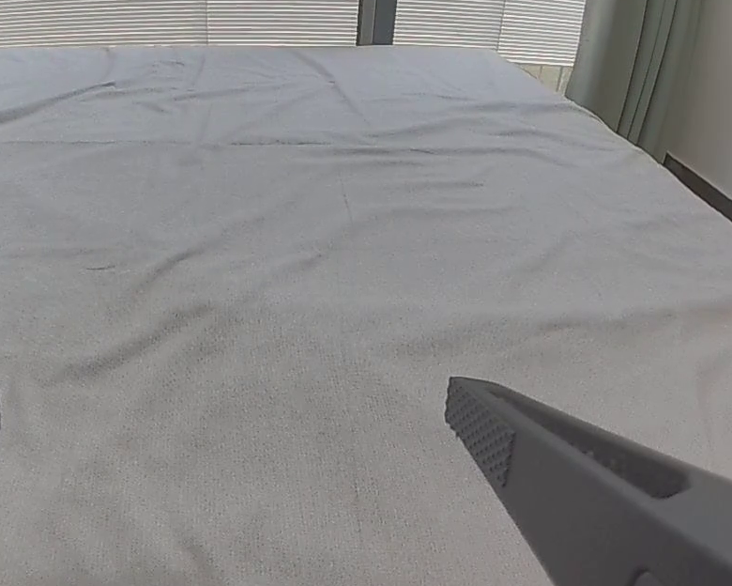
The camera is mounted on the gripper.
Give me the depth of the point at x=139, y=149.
66.4 centimeters

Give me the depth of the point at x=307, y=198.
62.6 centimeters

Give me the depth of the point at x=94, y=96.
79.7 centimeters

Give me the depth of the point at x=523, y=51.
148.8 centimeters

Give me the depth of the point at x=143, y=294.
45.0 centimeters

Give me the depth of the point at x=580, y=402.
43.1 centimeters

